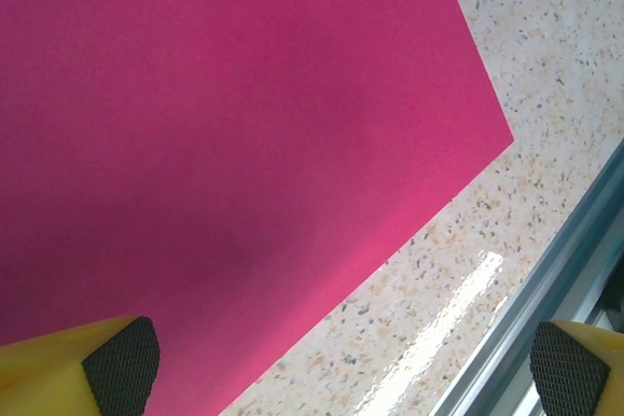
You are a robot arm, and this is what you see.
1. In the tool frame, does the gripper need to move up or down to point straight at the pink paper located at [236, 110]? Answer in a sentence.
It's up in the gripper's frame.
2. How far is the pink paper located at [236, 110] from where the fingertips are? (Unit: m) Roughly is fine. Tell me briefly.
About 0.07 m.
